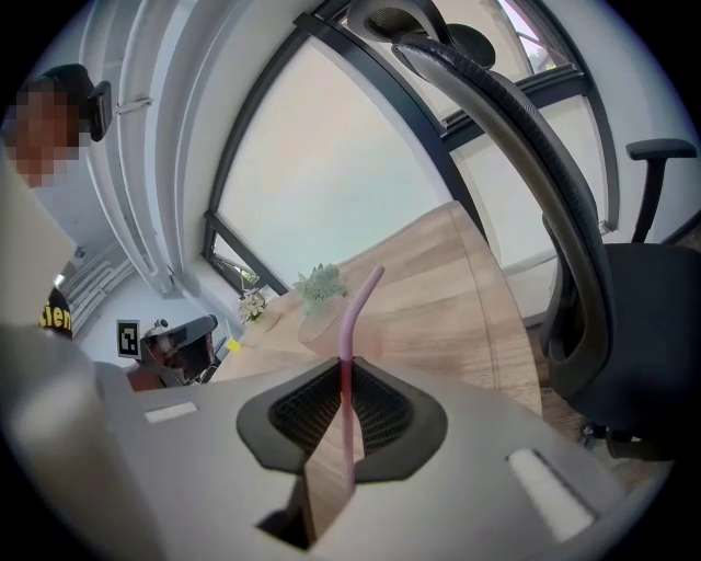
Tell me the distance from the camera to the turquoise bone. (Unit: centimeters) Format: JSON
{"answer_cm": null}
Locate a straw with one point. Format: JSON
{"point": [348, 328]}
